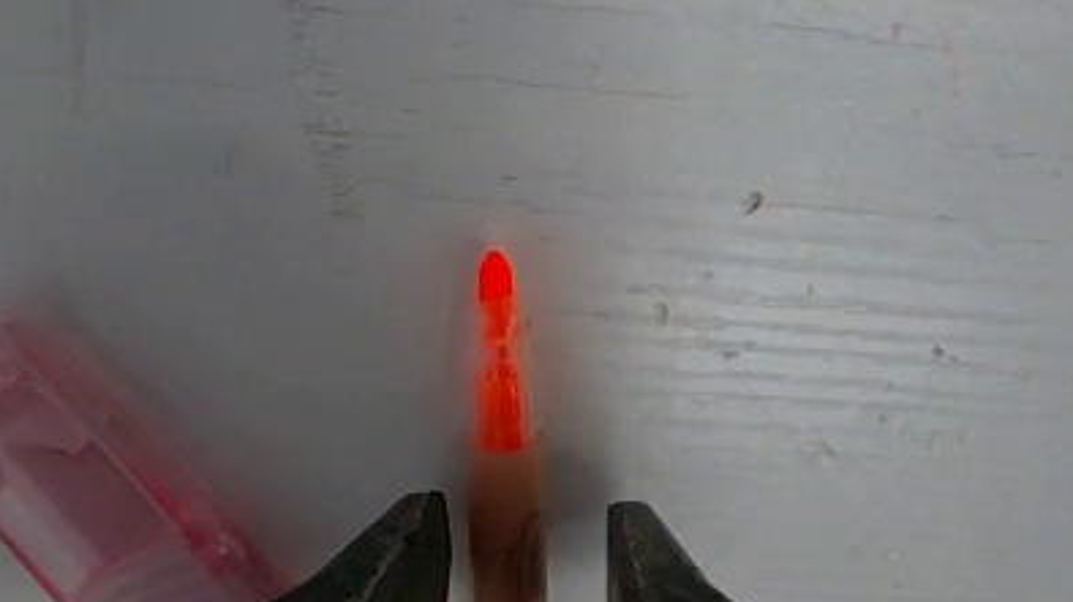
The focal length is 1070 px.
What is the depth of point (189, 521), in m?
0.144
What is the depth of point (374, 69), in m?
0.129
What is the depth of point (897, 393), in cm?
15.4
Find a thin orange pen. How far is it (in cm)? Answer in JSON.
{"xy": [507, 527], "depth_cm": 15.2}
